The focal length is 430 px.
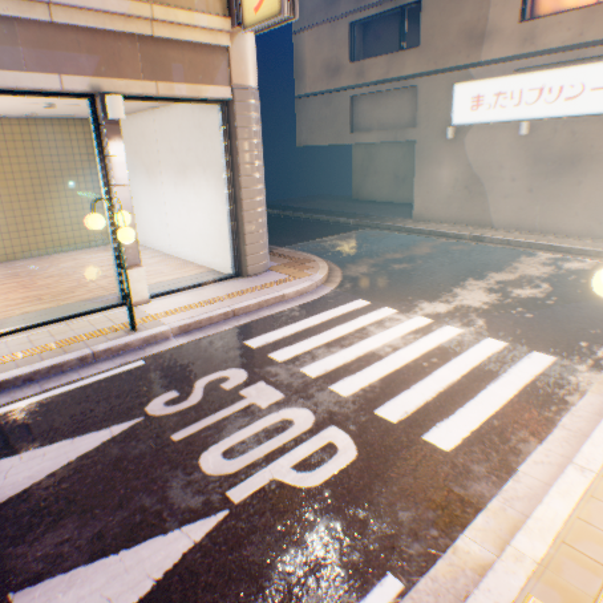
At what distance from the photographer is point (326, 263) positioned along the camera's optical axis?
471 inches

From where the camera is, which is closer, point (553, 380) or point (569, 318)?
point (553, 380)

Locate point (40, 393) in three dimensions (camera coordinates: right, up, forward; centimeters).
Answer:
(-386, -135, 631)

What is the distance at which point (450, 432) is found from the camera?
17.0 ft

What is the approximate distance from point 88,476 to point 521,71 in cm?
1673

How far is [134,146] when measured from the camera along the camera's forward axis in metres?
14.0

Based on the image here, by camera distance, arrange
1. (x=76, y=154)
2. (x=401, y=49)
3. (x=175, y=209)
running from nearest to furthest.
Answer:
1. (x=175, y=209)
2. (x=76, y=154)
3. (x=401, y=49)

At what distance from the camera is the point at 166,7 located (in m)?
7.90

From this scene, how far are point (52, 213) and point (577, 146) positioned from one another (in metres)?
17.3

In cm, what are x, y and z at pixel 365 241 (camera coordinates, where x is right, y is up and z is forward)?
(237, 227, 1566)

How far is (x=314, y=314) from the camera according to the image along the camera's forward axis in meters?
8.93

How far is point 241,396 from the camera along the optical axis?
19.9 feet

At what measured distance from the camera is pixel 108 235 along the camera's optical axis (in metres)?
15.5

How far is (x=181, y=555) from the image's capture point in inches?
147

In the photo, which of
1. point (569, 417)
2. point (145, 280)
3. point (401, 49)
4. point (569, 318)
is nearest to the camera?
point (569, 417)

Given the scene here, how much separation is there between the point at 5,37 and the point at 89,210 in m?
8.74

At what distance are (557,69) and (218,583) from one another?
15.9 meters

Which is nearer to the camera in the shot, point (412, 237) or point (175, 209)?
point (175, 209)

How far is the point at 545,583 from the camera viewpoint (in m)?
3.20

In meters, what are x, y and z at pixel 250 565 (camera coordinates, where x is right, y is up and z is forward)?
(-0.43, -2.18, 3.64)

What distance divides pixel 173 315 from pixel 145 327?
0.68 metres

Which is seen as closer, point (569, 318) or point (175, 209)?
point (569, 318)

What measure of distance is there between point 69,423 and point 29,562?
2108 millimetres
